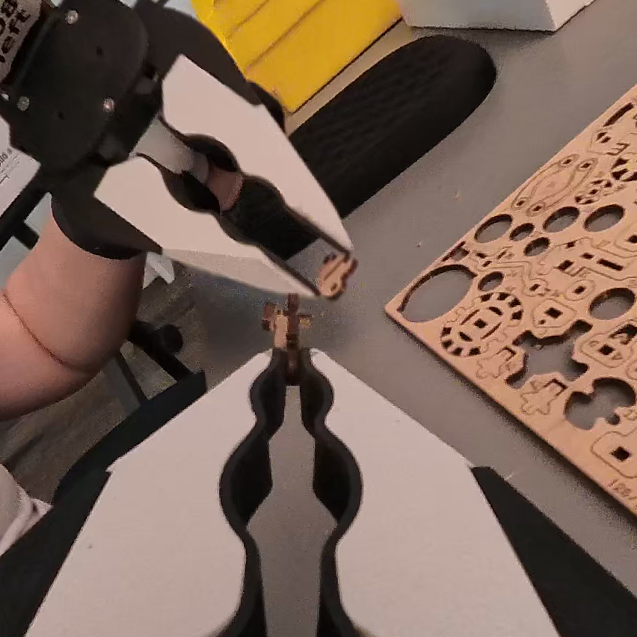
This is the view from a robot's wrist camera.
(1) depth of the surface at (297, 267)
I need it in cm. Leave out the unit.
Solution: 34.2
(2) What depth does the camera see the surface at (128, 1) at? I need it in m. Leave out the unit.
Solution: 2.665
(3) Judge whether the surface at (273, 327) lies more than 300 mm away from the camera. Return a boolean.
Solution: false
